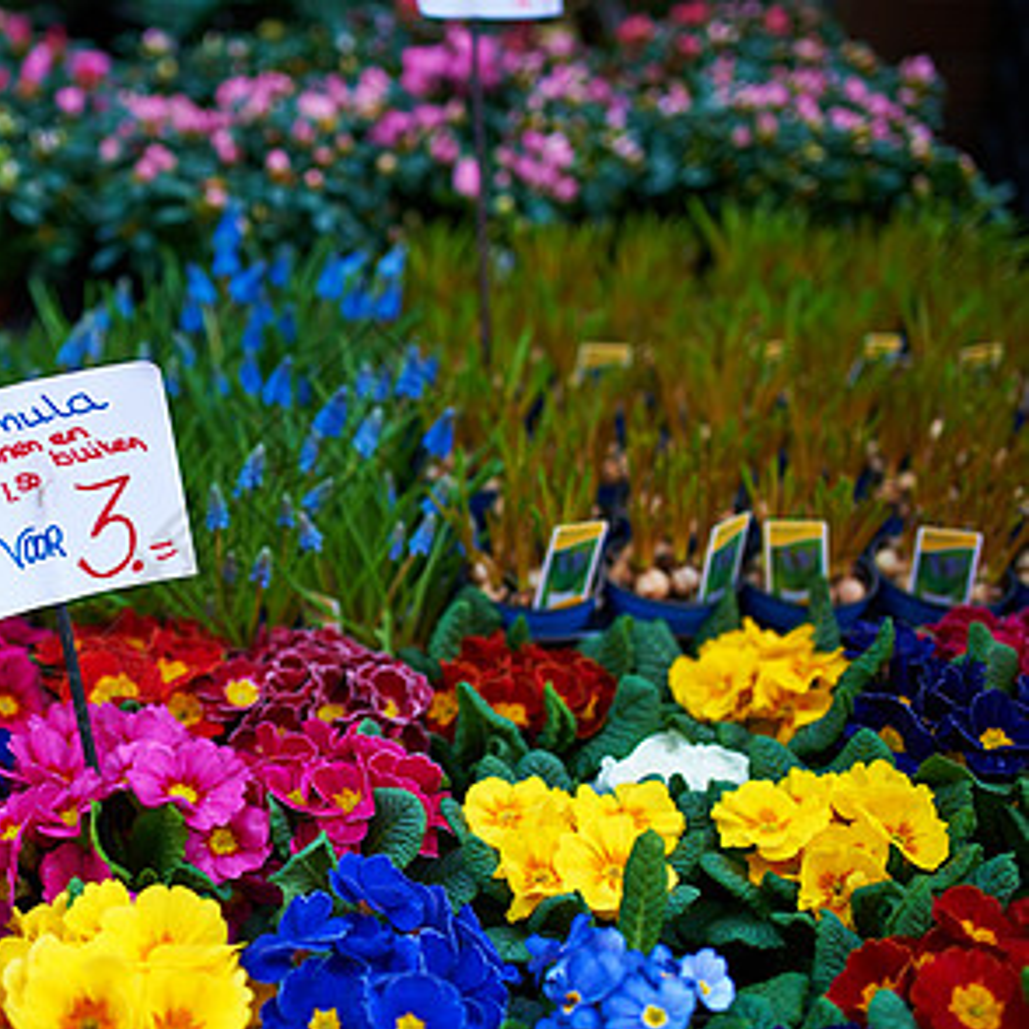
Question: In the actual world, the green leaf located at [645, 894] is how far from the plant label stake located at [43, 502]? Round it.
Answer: That's roughly 37cm.

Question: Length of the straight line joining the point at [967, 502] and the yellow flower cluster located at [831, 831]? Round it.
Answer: 44cm

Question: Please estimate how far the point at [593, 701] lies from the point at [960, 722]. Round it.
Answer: 21cm

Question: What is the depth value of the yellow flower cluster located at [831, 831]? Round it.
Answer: That's 108cm.

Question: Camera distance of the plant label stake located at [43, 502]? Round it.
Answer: It's about 108cm away.

